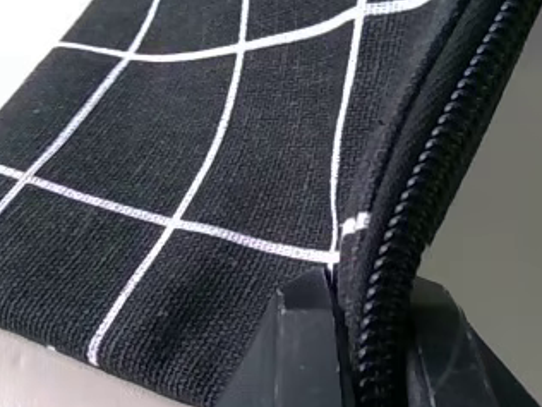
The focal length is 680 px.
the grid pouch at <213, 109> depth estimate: 140 mm
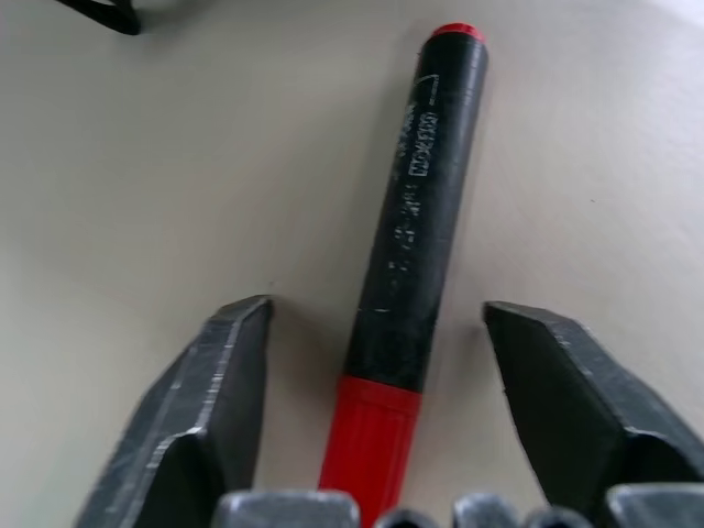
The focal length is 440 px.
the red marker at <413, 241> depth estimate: 94 mm
